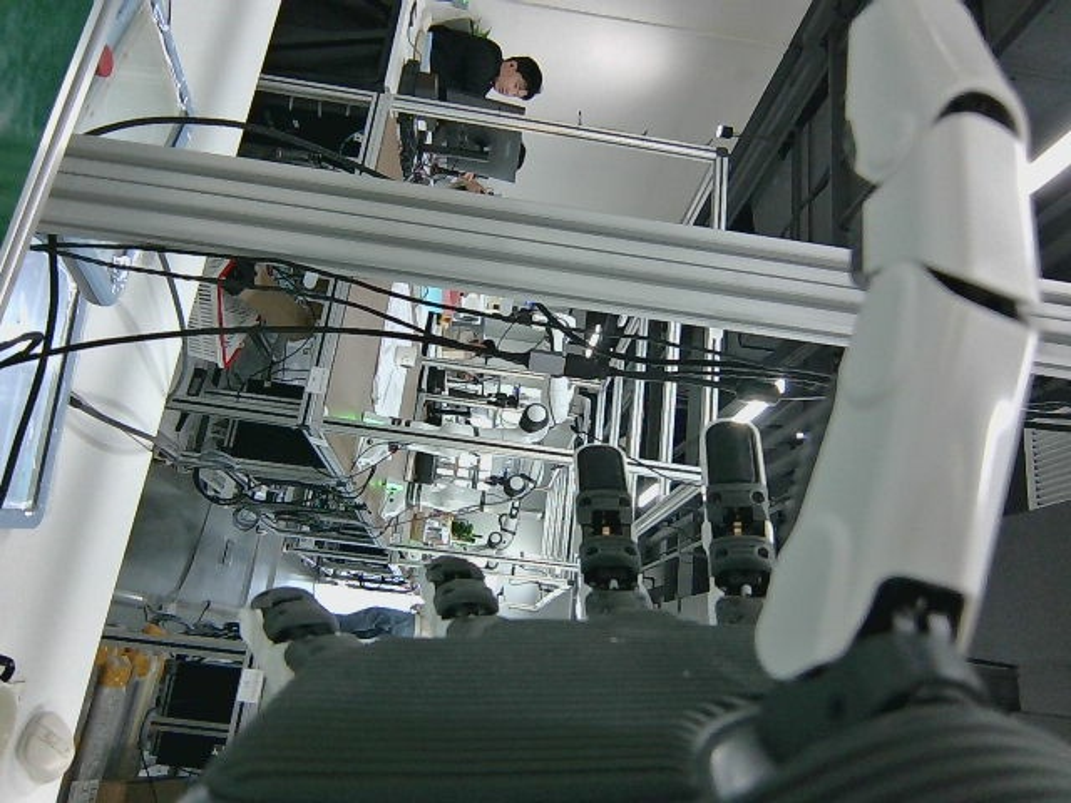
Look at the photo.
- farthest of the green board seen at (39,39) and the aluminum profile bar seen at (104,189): The aluminum profile bar.
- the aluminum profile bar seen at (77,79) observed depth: 0.350 metres.
